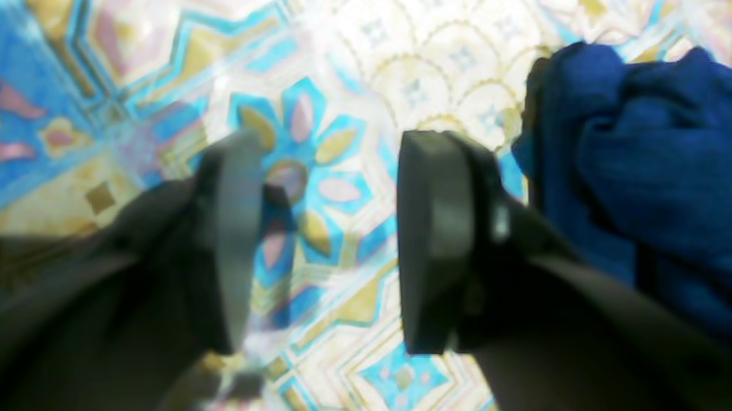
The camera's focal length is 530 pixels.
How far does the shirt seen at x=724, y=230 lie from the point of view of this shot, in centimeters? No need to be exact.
About 21 centimeters.
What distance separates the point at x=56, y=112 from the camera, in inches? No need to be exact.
Somewhere near 6 inches.
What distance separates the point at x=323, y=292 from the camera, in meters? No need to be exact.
The point at x=323, y=292 sits about 0.19 meters away.
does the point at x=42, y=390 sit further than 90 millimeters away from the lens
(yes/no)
no
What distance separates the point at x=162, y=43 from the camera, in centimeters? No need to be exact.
About 17 centimeters from the camera.
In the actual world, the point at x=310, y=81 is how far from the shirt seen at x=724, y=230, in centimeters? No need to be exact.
17 centimeters
